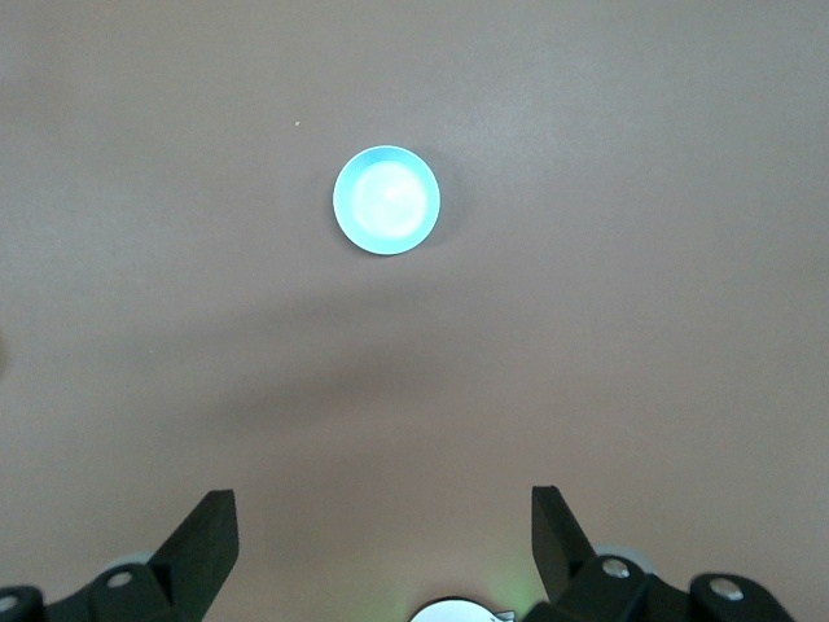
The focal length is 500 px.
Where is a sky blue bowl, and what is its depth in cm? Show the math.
Location: (385, 200)
Edges: (386, 145), (386, 254)
Apparent span = 254 - 145 = 109 px
Actual span: about 12.4 cm
Distance from the camera = focal length * actual span / apparent span = 500 * 12.4 / 109 = 56.9 cm
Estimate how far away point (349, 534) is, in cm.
69.9
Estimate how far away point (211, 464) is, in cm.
67.9
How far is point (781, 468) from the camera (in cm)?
67.3
